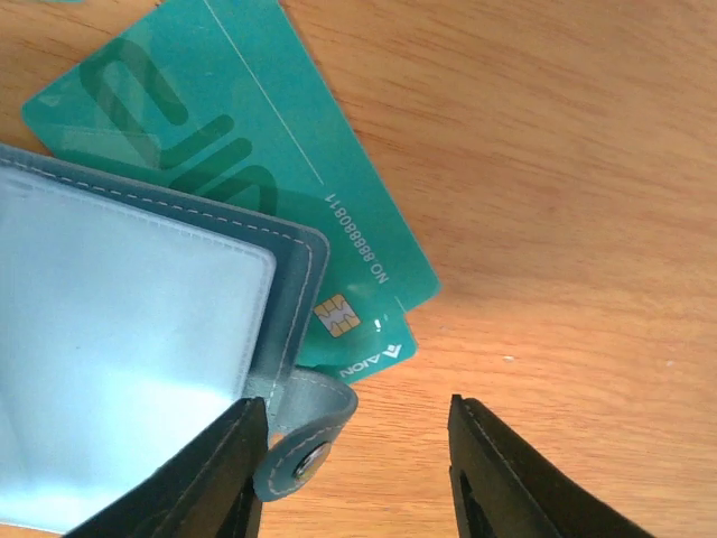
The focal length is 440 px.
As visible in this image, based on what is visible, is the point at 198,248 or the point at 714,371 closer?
the point at 198,248

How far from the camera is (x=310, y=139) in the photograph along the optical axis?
9.5 centimetres

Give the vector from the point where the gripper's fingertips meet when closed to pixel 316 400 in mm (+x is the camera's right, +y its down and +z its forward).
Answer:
(-11, 1, 18)

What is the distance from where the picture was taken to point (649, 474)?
0.17m

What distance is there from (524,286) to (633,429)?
3.15 inches

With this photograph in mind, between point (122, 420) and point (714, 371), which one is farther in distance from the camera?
point (714, 371)

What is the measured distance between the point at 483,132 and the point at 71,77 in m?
0.09

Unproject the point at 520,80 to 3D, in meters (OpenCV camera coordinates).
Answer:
(0.037, -0.041, 0.097)

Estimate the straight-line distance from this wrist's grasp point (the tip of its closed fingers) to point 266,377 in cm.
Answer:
2.5

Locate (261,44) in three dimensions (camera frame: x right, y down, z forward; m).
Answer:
(-0.018, -0.044, 0.086)

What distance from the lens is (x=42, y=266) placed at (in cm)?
9.0

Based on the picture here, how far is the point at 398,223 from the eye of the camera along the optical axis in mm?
106

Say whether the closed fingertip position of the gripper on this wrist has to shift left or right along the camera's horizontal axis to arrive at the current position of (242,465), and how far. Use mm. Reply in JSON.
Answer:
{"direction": "left", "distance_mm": 22}

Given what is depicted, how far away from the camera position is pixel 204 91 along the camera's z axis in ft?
0.29

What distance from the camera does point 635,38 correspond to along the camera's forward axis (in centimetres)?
9.7

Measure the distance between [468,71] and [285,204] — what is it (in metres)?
0.05

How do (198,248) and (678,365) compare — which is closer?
(198,248)

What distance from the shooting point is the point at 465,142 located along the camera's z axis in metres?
0.10

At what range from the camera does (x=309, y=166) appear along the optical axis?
9.8 cm

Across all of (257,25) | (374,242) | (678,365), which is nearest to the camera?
(257,25)

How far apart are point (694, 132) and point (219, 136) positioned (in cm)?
11.5

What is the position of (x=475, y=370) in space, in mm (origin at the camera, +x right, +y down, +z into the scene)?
(35, 31, 130)

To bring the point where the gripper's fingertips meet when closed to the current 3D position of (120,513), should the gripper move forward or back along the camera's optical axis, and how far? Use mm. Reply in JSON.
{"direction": "back", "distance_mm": 42}

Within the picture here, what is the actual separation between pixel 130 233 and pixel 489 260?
0.09 metres

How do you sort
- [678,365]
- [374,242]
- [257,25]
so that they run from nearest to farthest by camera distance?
[257,25] → [374,242] → [678,365]

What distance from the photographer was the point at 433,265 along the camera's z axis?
0.371 ft

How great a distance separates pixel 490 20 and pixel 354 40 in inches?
1.14
